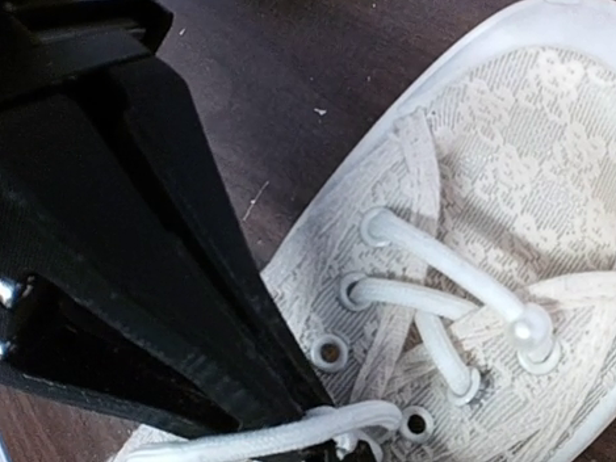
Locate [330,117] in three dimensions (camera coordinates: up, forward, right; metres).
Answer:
(0.044, 0.171, 0.009)

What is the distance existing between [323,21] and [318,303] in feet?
0.462

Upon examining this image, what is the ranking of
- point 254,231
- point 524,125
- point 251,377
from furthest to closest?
point 254,231, point 524,125, point 251,377

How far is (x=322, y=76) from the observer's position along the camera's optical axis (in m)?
0.178

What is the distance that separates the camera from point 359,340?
3.70 inches

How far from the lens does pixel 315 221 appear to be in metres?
0.106

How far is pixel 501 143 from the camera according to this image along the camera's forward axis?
10.0 cm

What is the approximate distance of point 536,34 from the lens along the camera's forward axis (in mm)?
87

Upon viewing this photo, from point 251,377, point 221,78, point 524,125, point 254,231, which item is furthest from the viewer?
point 221,78

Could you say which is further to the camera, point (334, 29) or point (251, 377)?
point (334, 29)

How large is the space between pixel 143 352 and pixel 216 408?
0.018 m

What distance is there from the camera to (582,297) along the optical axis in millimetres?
75

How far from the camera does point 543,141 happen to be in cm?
9.3

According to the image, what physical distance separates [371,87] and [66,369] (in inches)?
5.58

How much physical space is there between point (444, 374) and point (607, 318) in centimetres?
3.5

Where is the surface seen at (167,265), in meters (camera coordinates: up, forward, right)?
(-0.005, 0.063, -0.021)

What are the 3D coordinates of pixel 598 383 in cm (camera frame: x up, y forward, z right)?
(-3.1, 7.2, 5.7)

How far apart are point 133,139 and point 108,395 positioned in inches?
1.89

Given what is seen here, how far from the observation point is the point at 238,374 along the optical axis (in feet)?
0.225

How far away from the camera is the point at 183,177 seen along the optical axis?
73 mm

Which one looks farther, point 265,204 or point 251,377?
point 265,204

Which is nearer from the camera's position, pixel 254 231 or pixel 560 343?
pixel 560 343

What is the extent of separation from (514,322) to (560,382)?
0.67 inches
